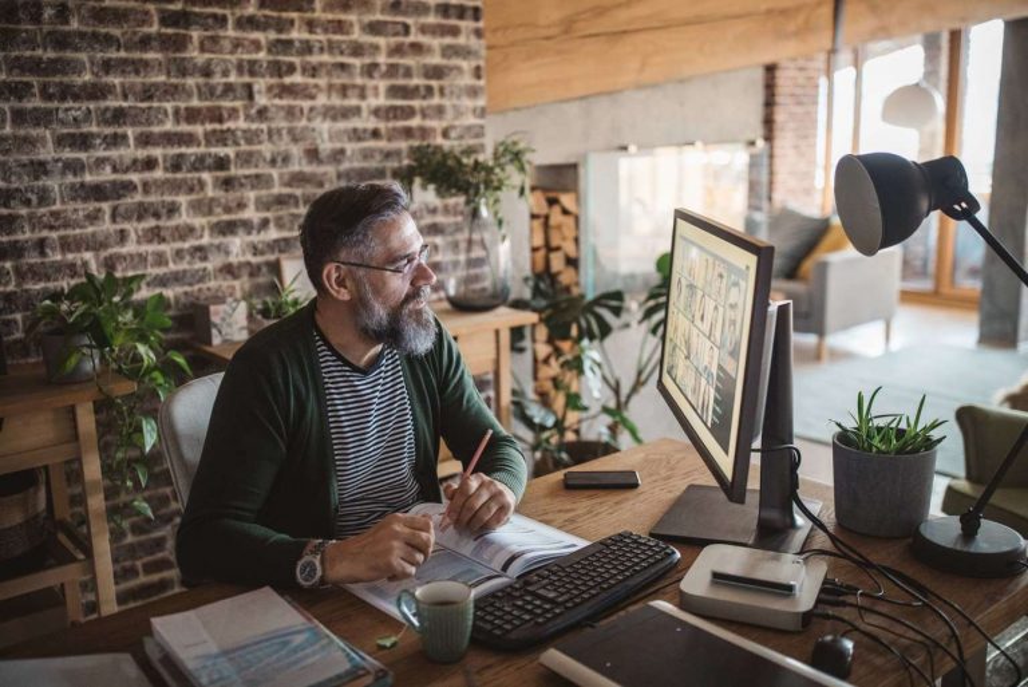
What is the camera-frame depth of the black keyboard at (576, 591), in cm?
127.7
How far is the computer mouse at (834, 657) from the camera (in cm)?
108.0
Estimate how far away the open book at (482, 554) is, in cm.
141.5
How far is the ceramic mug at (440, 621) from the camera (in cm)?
112.7
